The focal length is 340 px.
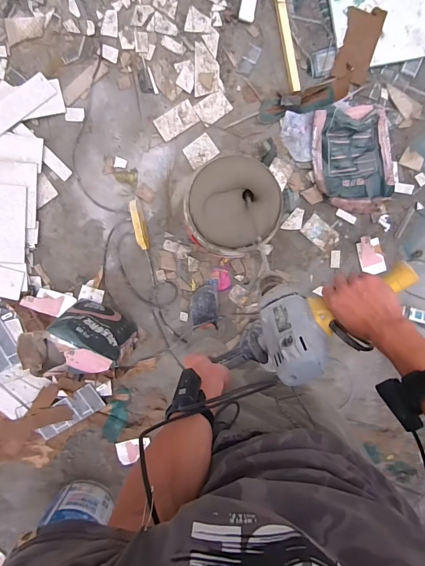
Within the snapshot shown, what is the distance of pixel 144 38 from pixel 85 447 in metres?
1.72

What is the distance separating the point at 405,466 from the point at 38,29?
239.9cm

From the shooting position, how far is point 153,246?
1.42 m

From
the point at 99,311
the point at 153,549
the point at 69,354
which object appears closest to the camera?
the point at 153,549

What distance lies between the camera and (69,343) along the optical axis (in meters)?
1.07

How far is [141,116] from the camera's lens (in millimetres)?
1394

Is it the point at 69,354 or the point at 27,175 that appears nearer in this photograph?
the point at 69,354

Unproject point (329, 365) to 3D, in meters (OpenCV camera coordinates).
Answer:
(0.526, 0.369, 1.523)

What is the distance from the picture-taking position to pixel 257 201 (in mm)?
1123

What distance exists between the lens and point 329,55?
1404 mm

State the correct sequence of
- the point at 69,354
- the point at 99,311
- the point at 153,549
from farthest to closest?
1. the point at 99,311
2. the point at 69,354
3. the point at 153,549

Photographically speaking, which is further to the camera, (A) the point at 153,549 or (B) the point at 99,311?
(B) the point at 99,311

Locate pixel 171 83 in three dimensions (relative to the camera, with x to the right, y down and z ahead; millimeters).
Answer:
(-167, -813, 1381)

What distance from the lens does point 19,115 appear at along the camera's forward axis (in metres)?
1.34

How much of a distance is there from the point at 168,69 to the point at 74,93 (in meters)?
0.39

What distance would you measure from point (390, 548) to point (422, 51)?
1.84 m

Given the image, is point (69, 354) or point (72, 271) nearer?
point (69, 354)

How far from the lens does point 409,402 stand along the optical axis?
0.45 meters

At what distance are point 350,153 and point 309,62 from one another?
1.362ft

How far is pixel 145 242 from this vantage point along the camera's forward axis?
1382 mm

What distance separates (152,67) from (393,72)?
1.02m

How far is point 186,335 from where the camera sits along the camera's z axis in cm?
141.5

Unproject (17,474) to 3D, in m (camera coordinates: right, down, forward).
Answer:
(-0.850, 0.835, 1.485)
